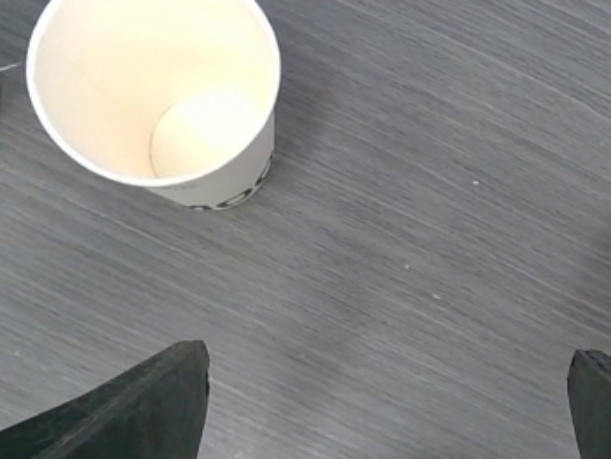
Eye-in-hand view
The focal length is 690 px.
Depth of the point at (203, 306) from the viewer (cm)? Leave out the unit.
35.4

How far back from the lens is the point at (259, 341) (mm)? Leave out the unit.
349

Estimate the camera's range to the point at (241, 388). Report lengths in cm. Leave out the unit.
34.6

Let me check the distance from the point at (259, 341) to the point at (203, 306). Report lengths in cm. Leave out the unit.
3.3

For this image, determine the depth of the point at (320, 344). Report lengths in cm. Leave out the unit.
34.7

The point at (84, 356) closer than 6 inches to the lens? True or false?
False.

